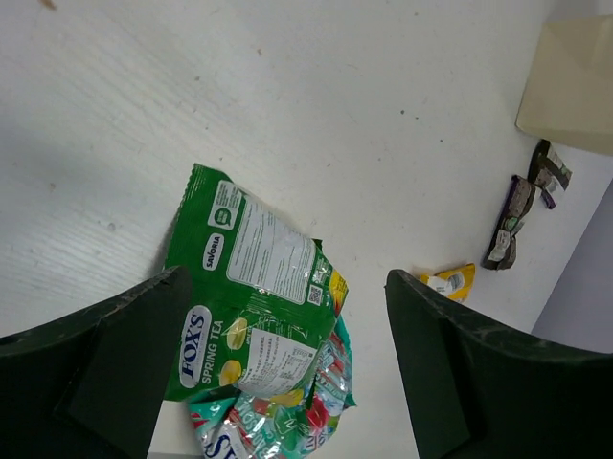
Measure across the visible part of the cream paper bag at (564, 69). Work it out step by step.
Physical size ≈ 12.7 cm
Opposite edges: (564, 22), (564, 143)
Size in the image = 143 − 22 = 121 px
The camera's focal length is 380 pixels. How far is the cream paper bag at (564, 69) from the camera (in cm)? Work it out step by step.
Depth = focal length × physical size ÷ size in the image = 380 × 12.7 ÷ 121 = 39.9 cm
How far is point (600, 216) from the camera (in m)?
0.781
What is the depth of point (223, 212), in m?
0.224
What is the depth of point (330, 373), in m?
0.320
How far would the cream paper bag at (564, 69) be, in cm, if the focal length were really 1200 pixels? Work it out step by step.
Depth = focal length × physical size ÷ size in the image = 1200 × 12.7 ÷ 121 = 126.0 cm
